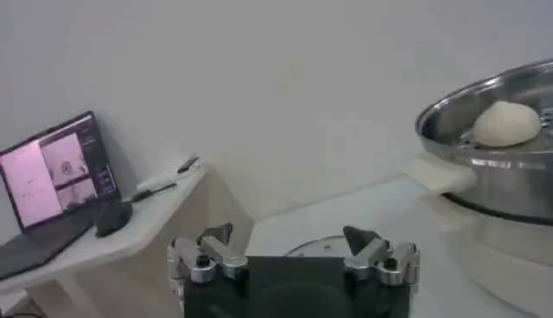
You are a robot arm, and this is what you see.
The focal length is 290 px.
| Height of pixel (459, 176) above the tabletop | 199 millimeters |
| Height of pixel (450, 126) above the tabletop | 179 millimeters |
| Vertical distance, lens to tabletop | 379 millimeters |
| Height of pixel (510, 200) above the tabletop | 174 millimeters |
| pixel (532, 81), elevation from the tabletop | 199 millimeters |
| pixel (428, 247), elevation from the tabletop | 0 millimeters |
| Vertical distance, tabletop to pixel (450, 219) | 133 millimeters |
